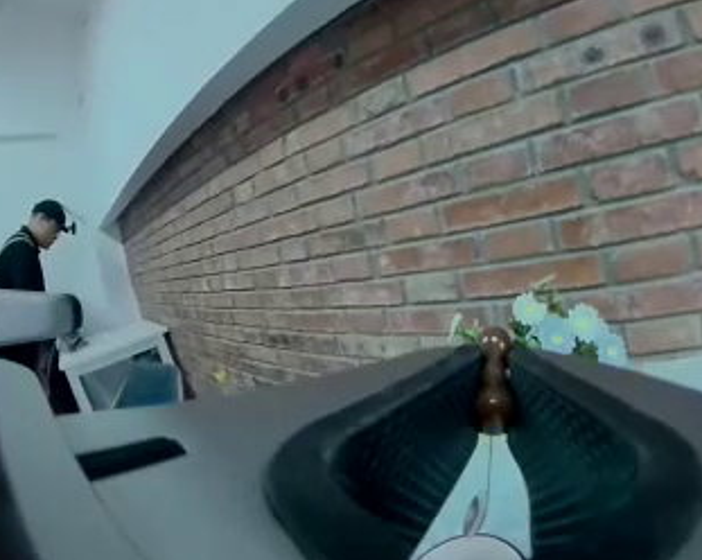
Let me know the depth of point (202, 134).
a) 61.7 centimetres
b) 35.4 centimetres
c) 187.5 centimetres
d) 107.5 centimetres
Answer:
d
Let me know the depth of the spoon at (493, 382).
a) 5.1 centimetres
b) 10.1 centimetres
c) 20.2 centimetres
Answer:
b
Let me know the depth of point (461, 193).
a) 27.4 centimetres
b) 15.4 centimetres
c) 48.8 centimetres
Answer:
c
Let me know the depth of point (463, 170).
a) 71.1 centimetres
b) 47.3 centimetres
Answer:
b
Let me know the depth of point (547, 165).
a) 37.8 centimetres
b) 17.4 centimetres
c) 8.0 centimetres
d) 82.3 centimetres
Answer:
a
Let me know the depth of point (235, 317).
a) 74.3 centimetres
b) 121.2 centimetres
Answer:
b
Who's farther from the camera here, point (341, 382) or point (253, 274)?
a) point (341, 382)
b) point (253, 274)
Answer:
b
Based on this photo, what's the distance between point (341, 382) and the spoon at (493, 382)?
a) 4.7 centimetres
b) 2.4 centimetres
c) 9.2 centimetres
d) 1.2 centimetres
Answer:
a
